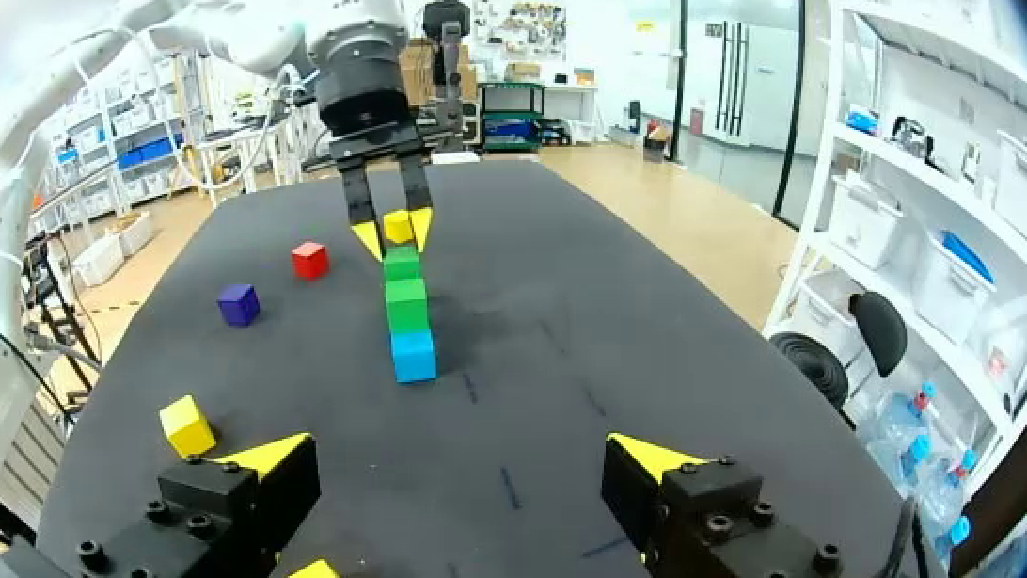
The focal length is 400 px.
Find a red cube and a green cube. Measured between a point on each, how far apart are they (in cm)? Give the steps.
Red cube: at (309, 258), depth ≈ 41.0 cm
Green cube: at (407, 296), depth ≈ 28.6 cm
Difference across the image ≈ 14.0 cm
Depth difference = 41.0 − 28.6 = 12.4 cm
Straight-line distance = √(difference across the image² + depth difference²) = √(14.0² + 12.4²) = 18.7 cm
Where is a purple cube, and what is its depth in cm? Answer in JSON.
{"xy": [239, 300], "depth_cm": 33.7}
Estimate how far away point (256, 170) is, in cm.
351.9
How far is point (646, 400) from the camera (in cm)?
27.4
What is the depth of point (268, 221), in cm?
58.0
